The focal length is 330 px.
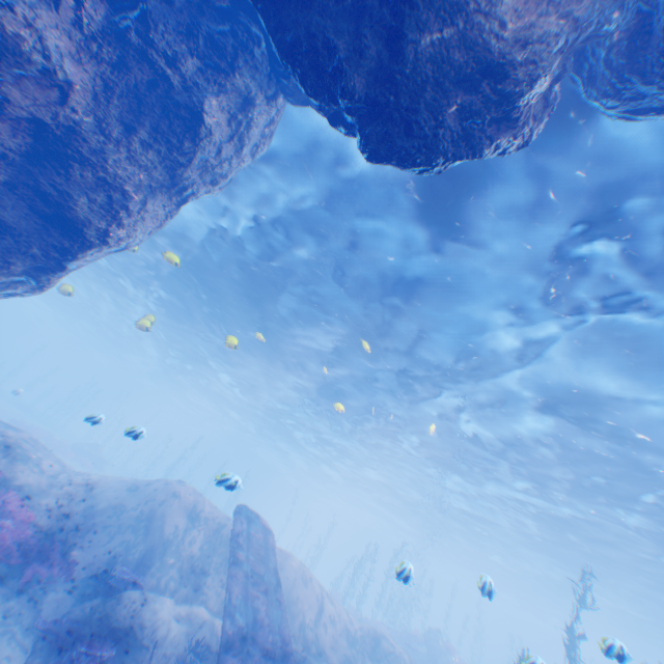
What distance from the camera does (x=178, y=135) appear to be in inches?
281

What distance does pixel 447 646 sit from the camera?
22.4 meters

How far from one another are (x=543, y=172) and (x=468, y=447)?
16992 mm

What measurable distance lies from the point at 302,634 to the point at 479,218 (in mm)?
14582

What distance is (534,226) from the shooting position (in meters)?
8.66

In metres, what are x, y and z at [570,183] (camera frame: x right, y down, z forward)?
(5.43, -3.40, 7.57)

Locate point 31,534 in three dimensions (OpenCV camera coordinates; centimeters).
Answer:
(-808, 546, 893)

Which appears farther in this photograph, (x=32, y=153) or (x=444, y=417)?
(x=444, y=417)

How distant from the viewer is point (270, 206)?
12.6m

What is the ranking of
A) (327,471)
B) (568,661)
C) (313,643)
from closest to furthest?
(313,643), (568,661), (327,471)

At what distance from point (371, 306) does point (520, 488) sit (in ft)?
54.7

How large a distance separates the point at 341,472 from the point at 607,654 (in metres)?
38.8

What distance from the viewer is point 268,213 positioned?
42.5ft

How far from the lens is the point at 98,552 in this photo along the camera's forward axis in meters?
9.95

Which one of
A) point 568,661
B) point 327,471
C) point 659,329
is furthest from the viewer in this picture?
point 327,471

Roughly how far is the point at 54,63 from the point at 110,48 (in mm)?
1191

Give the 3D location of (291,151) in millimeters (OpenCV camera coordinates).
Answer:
(-1282, -5629, 10383)

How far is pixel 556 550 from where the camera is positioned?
88.8 ft

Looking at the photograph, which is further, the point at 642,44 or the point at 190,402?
the point at 190,402

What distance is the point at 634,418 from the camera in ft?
39.8

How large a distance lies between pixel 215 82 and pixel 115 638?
1260cm

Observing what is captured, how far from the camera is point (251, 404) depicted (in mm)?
38031

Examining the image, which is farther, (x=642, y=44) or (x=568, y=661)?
(x=568, y=661)
